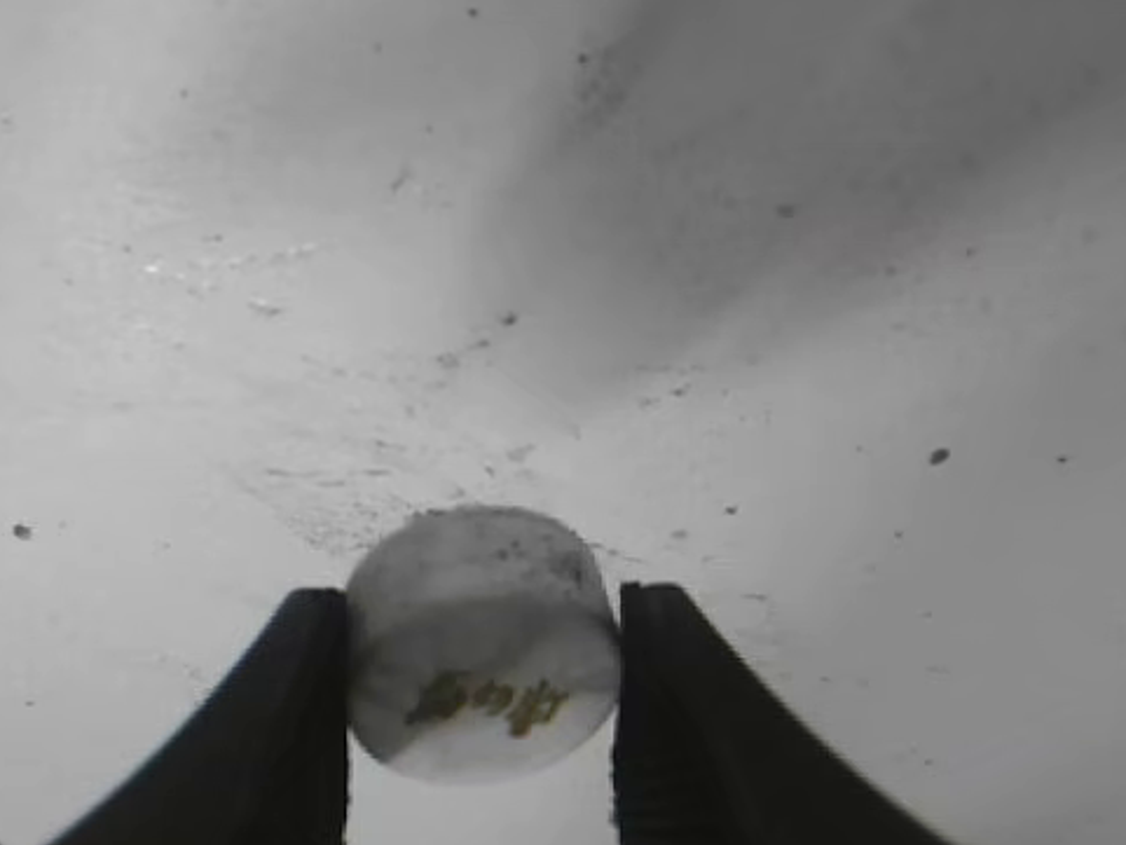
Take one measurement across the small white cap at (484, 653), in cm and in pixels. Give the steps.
Actual span ≈ 2.8 cm
Opposite edges: (482, 506), (487, 780)
Span in pixels = sqrt((487 - 482)^2 + (780 - 506)^2) = 274 px
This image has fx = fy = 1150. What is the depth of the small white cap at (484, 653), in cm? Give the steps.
Distance from the camera = focal length * actual span / span in pixels = 1150 * 2.8 / 274 = 11.8 cm
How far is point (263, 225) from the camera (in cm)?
15.3
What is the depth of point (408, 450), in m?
0.17
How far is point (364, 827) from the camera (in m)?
0.22
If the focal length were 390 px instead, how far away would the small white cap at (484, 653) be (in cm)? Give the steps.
Distance from the camera = focal length * actual span / span in pixels = 390 * 2.8 / 274 = 4.0 cm
